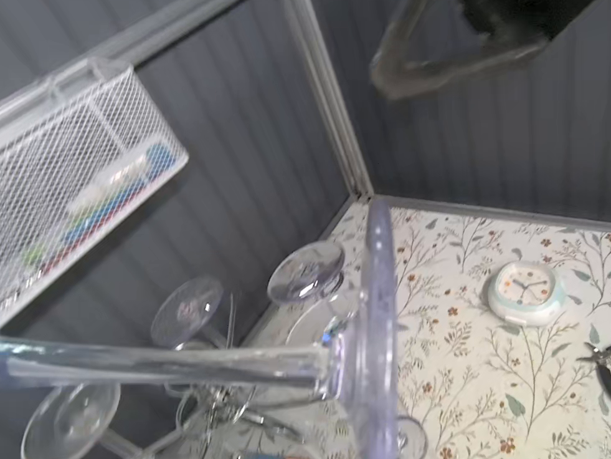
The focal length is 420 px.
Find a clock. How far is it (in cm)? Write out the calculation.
Position in the image: (527, 295)
Edge pixels: (522, 325), (532, 262)
Size in the image = √((532 - 522)² + (325 - 262)²) = 64 px
Real size ≈ 9.6 cm
Distance = focal length × real size / size in the image = 420 × 9.6 / 64 = 63.0 cm
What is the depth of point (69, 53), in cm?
48.8
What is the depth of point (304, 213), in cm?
88.6
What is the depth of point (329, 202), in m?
0.95
